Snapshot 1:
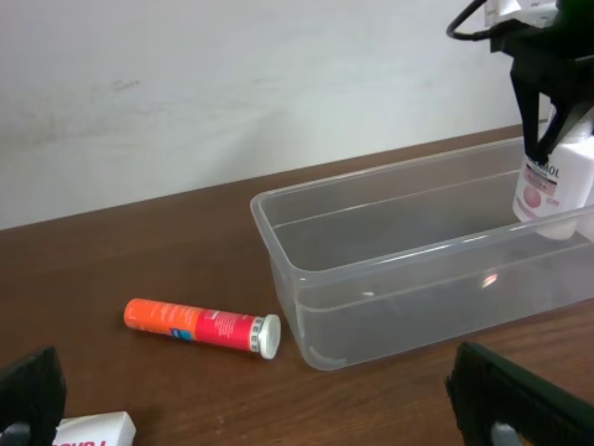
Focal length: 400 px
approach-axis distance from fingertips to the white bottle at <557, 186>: 24 centimetres.
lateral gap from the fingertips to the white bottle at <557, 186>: 25 centimetres to the right.
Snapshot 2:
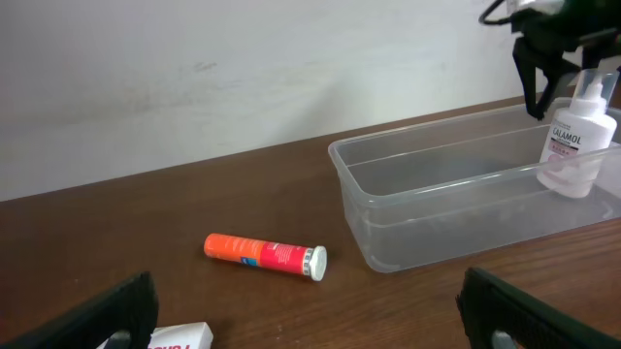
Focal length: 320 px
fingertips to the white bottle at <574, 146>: 38 centimetres.
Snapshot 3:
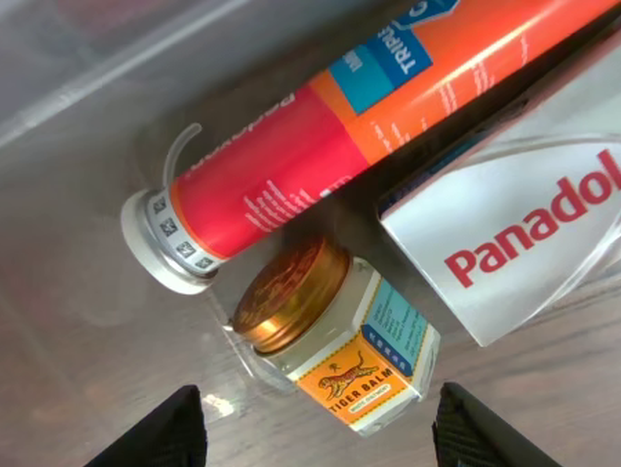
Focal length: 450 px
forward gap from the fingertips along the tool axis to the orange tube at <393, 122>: 4 centimetres.
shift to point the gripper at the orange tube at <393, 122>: 2 centimetres to the right, 5 centimetres up.
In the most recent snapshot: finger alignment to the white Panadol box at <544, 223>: 6 centimetres to the right, 3 centimetres up.
